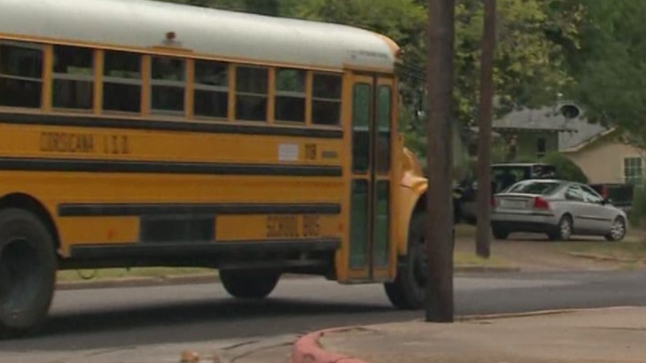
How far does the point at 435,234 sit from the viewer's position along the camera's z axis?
15.3 metres

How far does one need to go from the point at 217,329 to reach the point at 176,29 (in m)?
3.03

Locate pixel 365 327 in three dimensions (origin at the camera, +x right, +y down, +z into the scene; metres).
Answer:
(0.41, 1.40, 14.59)

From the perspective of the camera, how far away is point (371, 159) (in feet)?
55.9

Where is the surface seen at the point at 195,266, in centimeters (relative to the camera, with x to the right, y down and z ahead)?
(-129, 86, 1545)

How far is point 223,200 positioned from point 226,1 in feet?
40.0

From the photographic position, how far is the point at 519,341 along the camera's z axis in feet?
43.3

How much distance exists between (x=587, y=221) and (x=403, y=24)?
10266 millimetres

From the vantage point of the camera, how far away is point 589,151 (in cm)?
5972

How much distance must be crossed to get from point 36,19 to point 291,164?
3.71 meters

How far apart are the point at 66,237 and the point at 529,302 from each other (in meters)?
7.71

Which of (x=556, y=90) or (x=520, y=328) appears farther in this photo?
(x=556, y=90)

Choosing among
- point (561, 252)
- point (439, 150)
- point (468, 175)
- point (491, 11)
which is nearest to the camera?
point (439, 150)

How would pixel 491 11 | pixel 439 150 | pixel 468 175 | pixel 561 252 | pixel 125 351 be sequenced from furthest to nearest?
pixel 468 175 → pixel 561 252 → pixel 491 11 → pixel 439 150 → pixel 125 351

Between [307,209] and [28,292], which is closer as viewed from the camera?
[28,292]

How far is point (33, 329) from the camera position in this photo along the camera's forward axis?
44.7 ft

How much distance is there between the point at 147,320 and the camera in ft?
52.6

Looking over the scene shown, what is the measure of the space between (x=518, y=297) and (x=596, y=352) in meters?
7.87

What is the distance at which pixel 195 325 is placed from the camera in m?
15.7

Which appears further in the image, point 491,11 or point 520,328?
point 491,11

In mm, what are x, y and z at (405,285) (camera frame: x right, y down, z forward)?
(964, 1218, 17836)

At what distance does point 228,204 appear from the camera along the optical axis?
15.3 metres

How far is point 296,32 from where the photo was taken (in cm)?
1615
